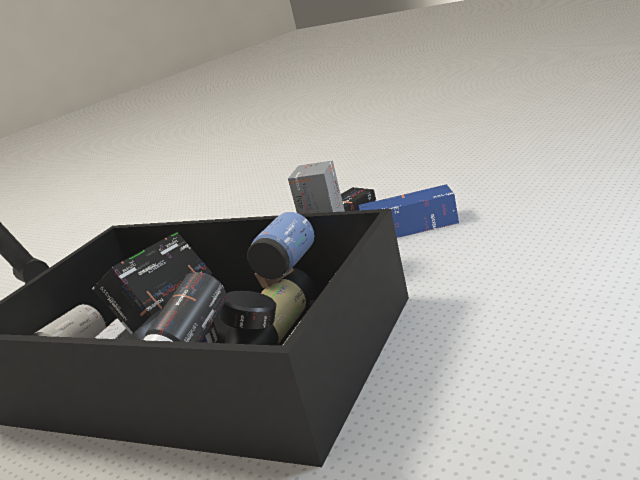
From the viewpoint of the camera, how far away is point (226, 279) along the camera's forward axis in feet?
4.074

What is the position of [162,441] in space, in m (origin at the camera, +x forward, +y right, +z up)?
(0.895, -0.219, -0.280)

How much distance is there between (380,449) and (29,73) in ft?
13.882

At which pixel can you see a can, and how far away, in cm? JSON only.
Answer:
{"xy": [248, 310], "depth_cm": 94.2}

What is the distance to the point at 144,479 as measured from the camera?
33.33 inches

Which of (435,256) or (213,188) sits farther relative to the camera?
(213,188)

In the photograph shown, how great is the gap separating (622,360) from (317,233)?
510 millimetres

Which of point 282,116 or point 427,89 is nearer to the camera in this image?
point 427,89

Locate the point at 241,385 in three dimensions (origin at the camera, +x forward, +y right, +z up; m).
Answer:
(0.780, -0.095, -0.176)

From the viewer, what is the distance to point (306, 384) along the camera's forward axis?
763 mm

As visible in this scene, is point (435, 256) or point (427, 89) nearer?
point (435, 256)

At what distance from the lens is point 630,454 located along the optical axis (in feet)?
2.302

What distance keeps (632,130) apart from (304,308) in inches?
40.20

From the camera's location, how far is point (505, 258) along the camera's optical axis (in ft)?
3.821

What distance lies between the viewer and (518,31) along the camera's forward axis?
3.316 m

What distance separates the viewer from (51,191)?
8.091ft

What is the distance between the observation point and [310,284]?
113.9 centimetres

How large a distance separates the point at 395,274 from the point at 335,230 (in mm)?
127
